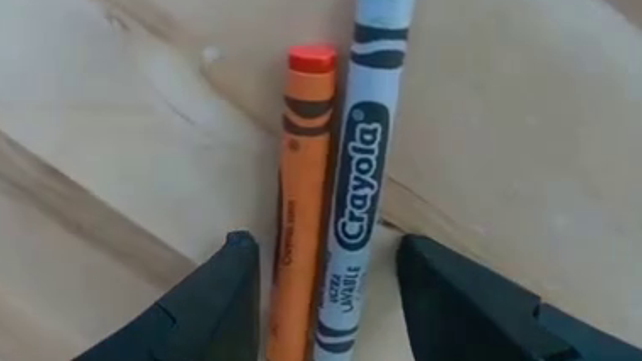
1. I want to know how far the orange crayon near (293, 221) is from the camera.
Roughly 102 mm.
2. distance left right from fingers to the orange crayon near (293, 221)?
Left: 9 mm.
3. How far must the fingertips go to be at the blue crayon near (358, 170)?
Roughly 23 mm.
